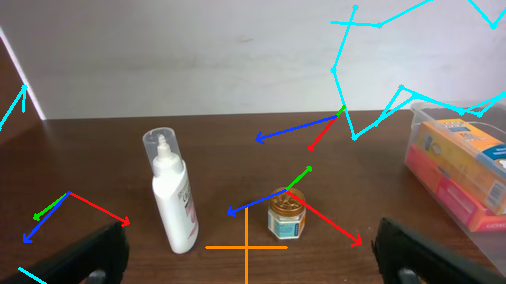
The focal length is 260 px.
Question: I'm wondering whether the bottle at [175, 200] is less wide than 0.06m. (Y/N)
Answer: Y

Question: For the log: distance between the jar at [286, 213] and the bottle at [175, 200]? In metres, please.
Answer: 0.117m

